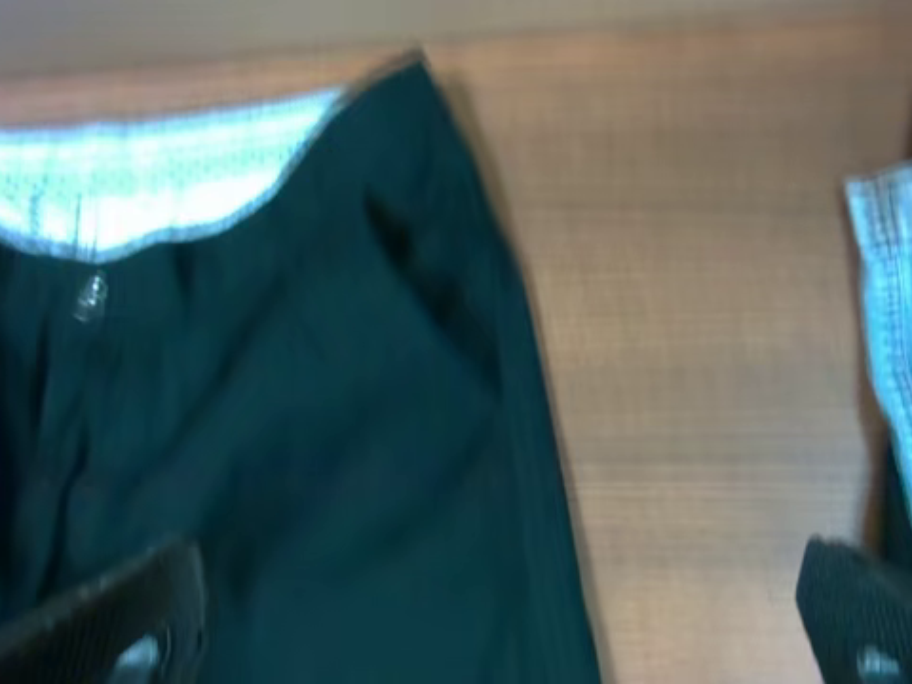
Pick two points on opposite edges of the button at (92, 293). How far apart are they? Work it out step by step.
Physical span ≈ 2.7 cm
Edges: (87, 322), (96, 274)
Span in the image = √((96 − 87)² + (322 − 274)²) = 49 px
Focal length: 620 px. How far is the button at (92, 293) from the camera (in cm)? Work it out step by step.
Distance = focal length × physical span ÷ span in the image = 620 × 2.7 ÷ 49 = 34.2 cm
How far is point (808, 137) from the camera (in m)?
0.321
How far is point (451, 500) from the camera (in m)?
0.298
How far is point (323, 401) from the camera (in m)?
0.307
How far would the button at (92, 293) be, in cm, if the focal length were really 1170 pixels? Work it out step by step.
Distance = focal length × physical span ÷ span in the image = 1170 × 2.7 ÷ 49 = 64.5 cm
